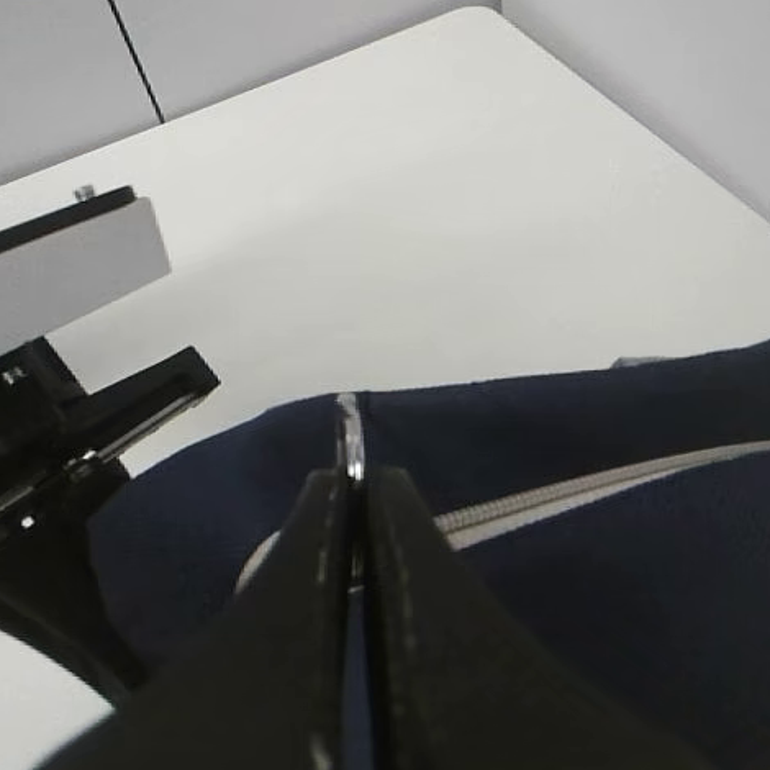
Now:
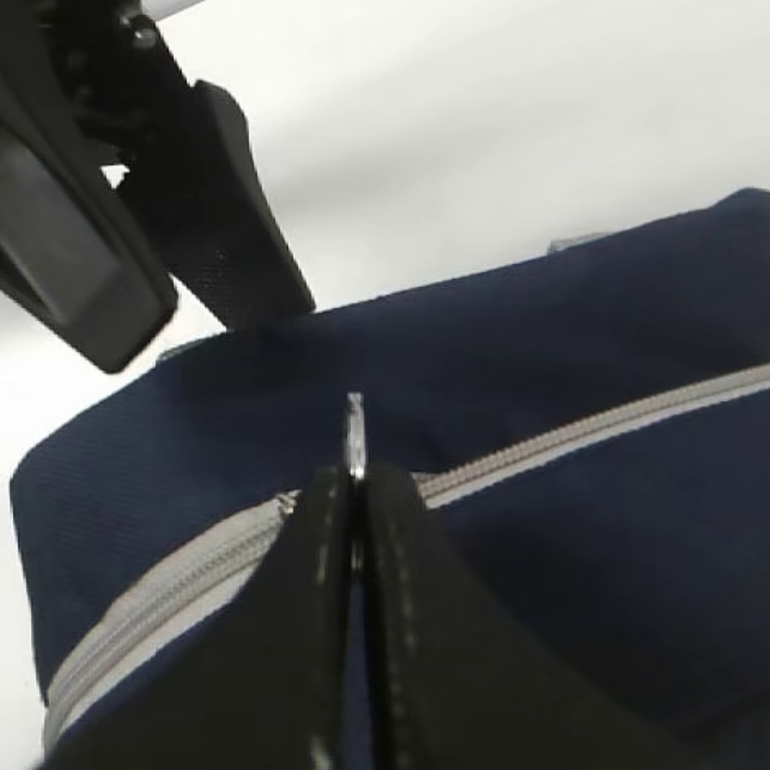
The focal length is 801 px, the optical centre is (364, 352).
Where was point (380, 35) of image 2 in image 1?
[285, 180]
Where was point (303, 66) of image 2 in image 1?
[214, 206]
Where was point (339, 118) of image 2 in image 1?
[253, 253]
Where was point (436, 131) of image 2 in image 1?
[344, 265]
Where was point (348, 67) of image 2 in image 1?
[257, 208]
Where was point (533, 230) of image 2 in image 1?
[438, 350]
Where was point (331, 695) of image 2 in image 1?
on the gripper
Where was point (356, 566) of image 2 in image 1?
on the gripper
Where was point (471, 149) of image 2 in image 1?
[376, 280]
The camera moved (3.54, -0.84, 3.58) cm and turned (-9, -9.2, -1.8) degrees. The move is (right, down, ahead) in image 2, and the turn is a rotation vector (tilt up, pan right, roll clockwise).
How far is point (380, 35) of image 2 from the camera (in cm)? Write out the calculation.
In image 1: (285, 180)
Lens distortion: small
Corrected for the turn = (285, 180) rotated by (9, 9.2, 1.8) degrees = (421, 43)
Parallax in x = 421 - 380 = 41 px
Pixels from centre = 421 - 364 = 57 px
Depth = (focal length · move right - pixels from centre · move ahead) / parallax = (801 · 3.54 - 57 · 3.58) / 41 = (2835.54 - 204.06) / 41 = 2631.48 / 41 = 64.2 cm
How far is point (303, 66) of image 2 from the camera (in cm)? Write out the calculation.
In image 1: (214, 206)
Lens distortion: small
Corrected for the turn = (214, 206) rotated by (9, 9.2, 1.8) degrees = (348, 72)
Parallax in x = 348 - 303 = 45 px
Pixels from centre = 348 - 364 = -16 px
Depth = (focal length · move right - pixels from centre · move ahead) / parallax = (801 · 3.54 - (-16) · 3.58) / 45 = (2835.54 - (-57.28)) / 45 = 2892.82 / 45 = 64.3 cm
